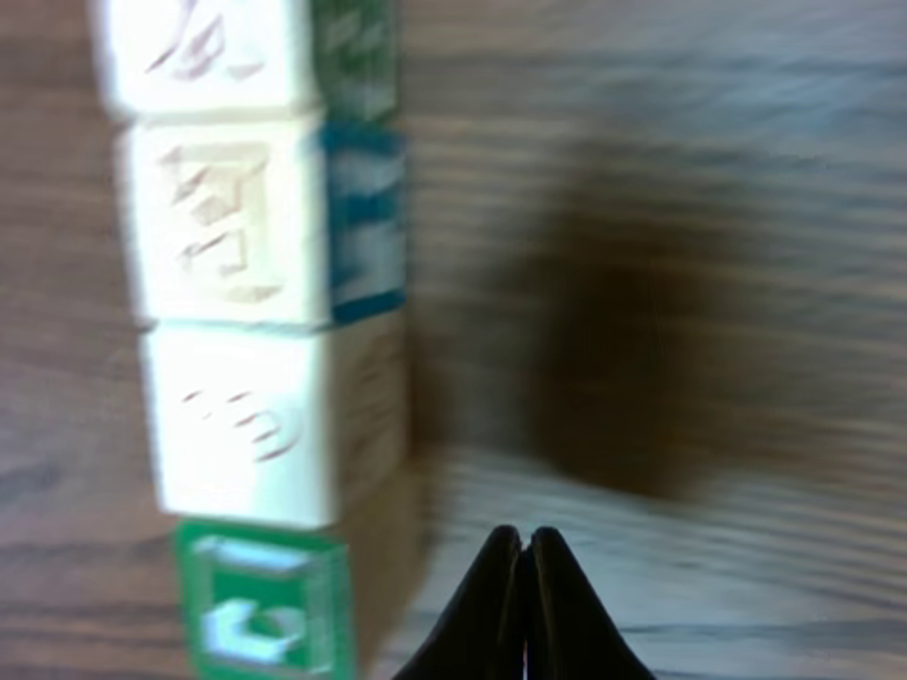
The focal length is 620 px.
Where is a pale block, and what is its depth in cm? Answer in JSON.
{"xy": [276, 405], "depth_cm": 9.1}
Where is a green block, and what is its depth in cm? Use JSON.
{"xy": [265, 577], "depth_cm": 9.7}
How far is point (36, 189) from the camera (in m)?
0.13
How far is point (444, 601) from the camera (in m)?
0.13
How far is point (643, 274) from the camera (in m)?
0.11
